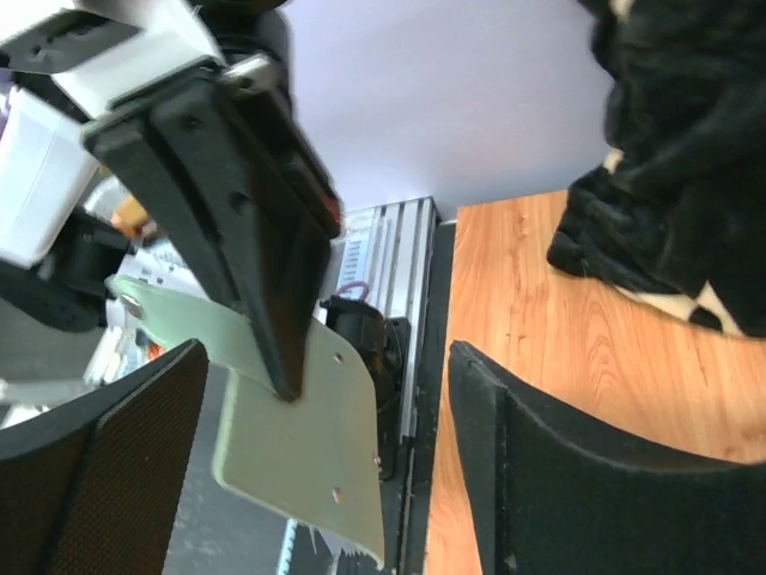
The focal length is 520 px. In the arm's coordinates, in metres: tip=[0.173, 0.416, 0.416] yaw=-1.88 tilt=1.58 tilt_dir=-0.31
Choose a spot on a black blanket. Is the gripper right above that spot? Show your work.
Black blanket: pixel (710, 222)
Spot straight below the gripper: below the picture
Error right in the picture ≈ 0.222 m
Error up in the picture ≈ 0.236 m
Picture right, in the arm's axes = (cos(yaw), sin(yaw)) = (cos(-1.88), sin(-1.88)) = (-0.304, -0.953)
Picture up, in the arm's axes = (-sin(yaw), cos(yaw)) = (0.953, -0.304)
Move = error right × picture right + error up × picture up = 0.222 × (-0.304, -0.953) + 0.236 × (0.953, -0.304) = (0.157, -0.283) m
Target = tip + move = (0.173, 0.416) + (0.157, -0.283) = (0.330, 0.133) m
Distance to move = √(0.157² + (-0.283)²) = 0.324 m
Lined up (within 0.02 m)? 0.324 ≥ 0.02, so no
